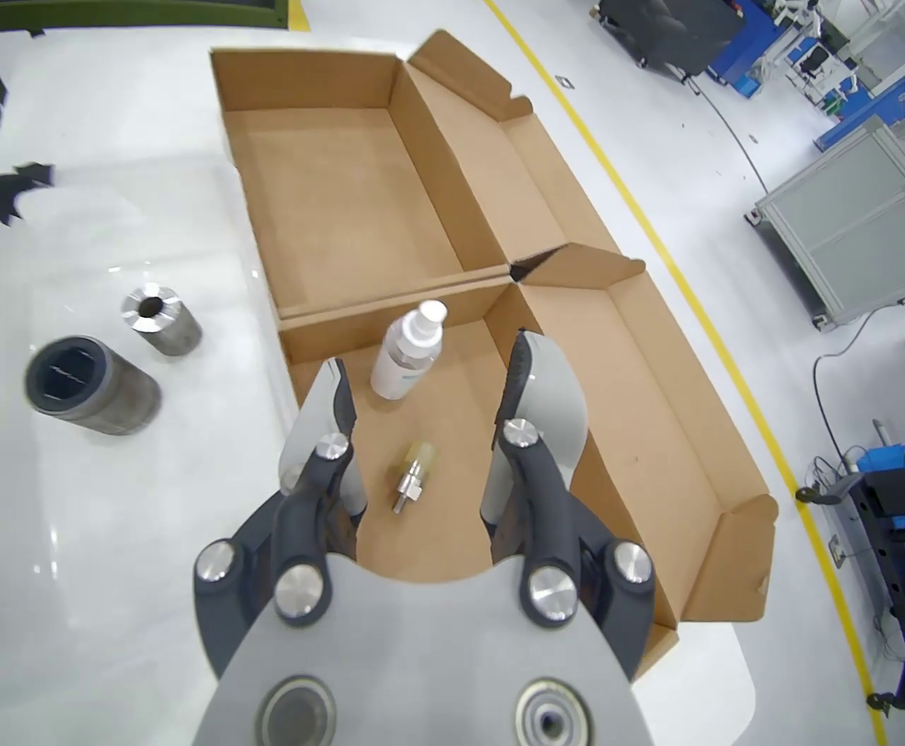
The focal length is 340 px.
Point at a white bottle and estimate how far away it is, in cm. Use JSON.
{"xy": [406, 361], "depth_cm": 22.8}
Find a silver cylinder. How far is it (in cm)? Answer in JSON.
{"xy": [162, 326], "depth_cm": 23.3}
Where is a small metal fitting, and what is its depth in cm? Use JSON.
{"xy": [415, 476], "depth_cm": 27.9}
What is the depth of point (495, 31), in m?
1.758
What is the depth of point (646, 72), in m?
2.197
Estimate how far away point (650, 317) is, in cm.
42.4
